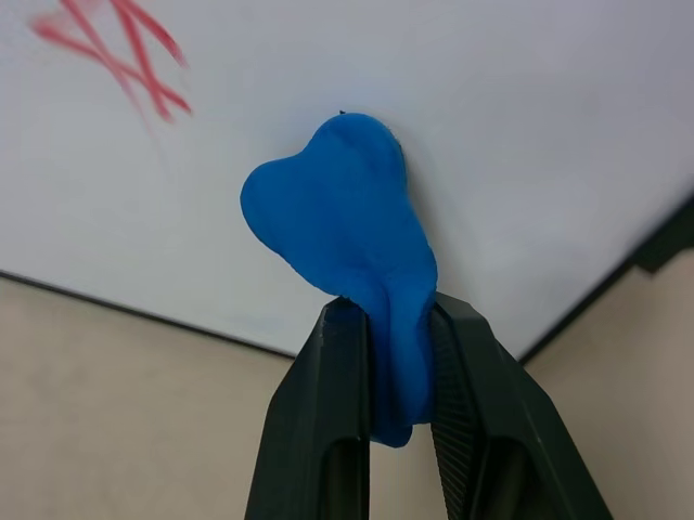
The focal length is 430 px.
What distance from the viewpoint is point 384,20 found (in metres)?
0.086

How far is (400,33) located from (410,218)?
0.038 meters

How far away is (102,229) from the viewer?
13.0cm

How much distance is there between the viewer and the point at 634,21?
0.080 metres

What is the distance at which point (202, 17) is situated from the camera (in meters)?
0.092

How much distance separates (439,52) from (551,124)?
0.095ft

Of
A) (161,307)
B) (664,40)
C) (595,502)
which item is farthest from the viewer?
(161,307)

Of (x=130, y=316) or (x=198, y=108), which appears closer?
(x=198, y=108)

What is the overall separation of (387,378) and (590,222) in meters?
0.066

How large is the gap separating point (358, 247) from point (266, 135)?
0.125ft

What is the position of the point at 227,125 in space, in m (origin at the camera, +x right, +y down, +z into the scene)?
(-0.028, -0.033, 0.105)

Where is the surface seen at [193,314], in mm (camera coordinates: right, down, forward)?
(-53, 20, 154)

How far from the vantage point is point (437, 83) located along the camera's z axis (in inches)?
3.61

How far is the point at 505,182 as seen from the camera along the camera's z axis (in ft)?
0.334

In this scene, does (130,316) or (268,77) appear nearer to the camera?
(268,77)

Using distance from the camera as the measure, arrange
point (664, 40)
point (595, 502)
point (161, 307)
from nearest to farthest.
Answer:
1. point (595, 502)
2. point (664, 40)
3. point (161, 307)

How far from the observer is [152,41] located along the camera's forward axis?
0.316 feet

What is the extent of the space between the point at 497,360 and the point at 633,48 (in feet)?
0.220

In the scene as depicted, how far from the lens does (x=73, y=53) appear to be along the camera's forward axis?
0.329ft

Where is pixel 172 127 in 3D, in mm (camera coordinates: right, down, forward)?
(-42, -33, 107)

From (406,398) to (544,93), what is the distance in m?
0.069

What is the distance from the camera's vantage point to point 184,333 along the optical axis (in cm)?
17.2

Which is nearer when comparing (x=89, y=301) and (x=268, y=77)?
(x=268, y=77)
